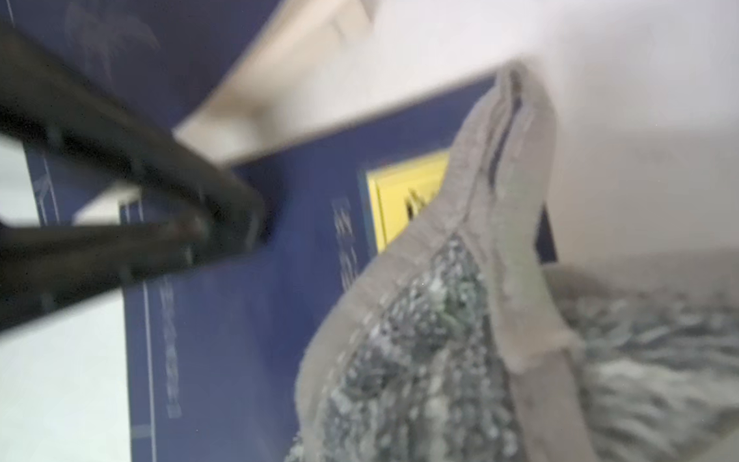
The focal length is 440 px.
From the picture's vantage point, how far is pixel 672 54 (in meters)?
0.11

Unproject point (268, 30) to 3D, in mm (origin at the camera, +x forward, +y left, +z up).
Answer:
(134, 30, 55)

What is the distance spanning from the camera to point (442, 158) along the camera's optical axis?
11.8 centimetres

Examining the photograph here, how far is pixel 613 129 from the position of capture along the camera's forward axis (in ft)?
0.37

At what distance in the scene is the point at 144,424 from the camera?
0.14m

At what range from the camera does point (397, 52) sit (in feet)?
0.45

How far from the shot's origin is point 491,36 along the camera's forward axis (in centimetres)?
12.8

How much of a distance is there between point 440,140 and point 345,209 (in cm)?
3.2

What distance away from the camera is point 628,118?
11.1 centimetres

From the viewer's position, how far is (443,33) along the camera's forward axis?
13.4 cm

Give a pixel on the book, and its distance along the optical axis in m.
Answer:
(231, 329), 0.135 m

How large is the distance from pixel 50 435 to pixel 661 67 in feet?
0.73

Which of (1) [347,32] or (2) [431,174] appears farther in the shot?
(1) [347,32]

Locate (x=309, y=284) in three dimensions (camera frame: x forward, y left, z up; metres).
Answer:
(0.126, 0.017, -0.014)

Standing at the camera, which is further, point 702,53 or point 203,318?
point 203,318

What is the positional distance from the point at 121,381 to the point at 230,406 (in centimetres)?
4.5

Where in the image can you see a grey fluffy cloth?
(449,397)
